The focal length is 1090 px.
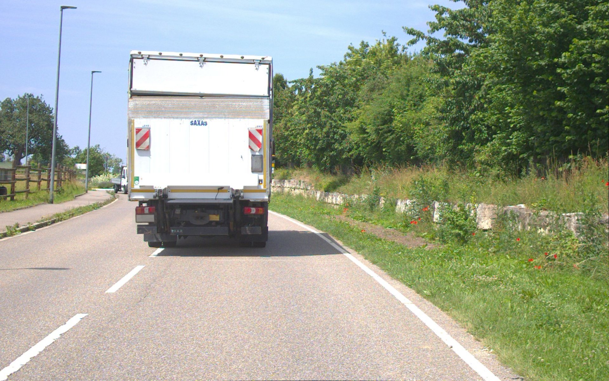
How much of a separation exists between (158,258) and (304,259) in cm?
253

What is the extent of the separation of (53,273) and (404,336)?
7.30 meters

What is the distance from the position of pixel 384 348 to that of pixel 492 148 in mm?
21776

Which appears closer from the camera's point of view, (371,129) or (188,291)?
(188,291)

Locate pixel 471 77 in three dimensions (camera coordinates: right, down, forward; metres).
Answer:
(4.78, -3.06, 30.75)

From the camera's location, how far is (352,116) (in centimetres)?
5190

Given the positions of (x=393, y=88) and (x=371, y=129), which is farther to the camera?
(x=393, y=88)

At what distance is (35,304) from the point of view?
12195mm

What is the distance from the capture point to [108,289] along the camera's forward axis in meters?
13.8

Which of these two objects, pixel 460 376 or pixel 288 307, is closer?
pixel 460 376

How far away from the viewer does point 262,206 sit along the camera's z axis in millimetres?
19156

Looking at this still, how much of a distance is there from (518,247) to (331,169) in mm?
42824

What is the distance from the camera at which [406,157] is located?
45.5 metres

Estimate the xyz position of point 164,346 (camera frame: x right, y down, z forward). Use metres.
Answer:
(-1.19, 1.37, 9.37)

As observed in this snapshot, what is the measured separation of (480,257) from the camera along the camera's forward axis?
19.4 meters

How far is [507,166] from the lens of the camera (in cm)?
2990

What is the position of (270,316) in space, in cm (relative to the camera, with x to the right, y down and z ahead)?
(-34, 135, 1137)

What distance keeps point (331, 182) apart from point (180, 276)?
139 feet

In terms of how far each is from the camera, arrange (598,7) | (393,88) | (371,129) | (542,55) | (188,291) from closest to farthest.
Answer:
1. (188,291)
2. (598,7)
3. (542,55)
4. (371,129)
5. (393,88)

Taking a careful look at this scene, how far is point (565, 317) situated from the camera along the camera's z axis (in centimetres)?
1067

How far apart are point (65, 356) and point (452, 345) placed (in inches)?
132

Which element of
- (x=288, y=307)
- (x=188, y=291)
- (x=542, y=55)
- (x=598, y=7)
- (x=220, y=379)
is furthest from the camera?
(x=542, y=55)

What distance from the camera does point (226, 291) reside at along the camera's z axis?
45.0 ft
